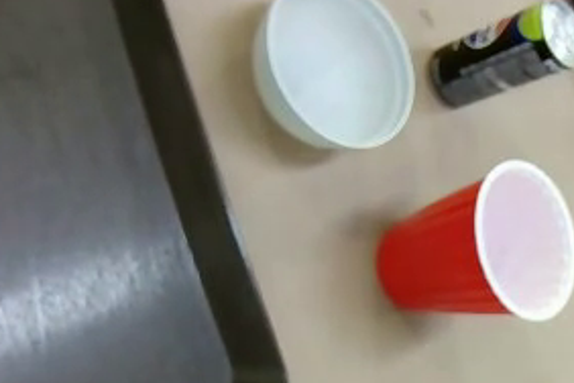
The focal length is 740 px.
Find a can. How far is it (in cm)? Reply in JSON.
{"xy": [536, 43], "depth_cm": 48.0}
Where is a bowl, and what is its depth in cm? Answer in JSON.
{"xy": [332, 58], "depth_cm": 47.7}
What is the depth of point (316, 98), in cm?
47.1
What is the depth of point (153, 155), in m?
0.393
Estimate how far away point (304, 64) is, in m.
0.464
